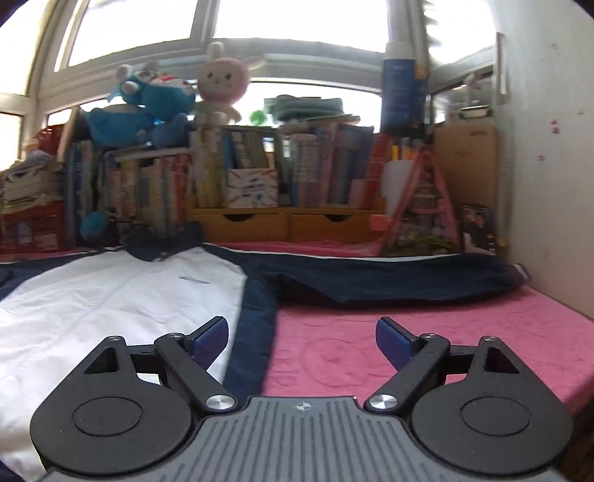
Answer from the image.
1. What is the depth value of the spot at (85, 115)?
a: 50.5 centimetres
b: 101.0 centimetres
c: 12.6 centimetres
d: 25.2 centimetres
a
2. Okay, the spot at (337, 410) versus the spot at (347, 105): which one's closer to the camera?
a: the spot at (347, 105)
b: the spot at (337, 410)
b
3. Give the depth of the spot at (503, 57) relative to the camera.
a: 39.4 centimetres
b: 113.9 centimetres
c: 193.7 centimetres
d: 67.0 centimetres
a
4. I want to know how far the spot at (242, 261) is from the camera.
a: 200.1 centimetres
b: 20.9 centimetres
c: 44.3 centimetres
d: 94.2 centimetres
c
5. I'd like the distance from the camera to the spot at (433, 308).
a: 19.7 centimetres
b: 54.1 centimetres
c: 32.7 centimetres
c
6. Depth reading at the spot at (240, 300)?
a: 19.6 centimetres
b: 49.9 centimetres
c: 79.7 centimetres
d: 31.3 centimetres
d
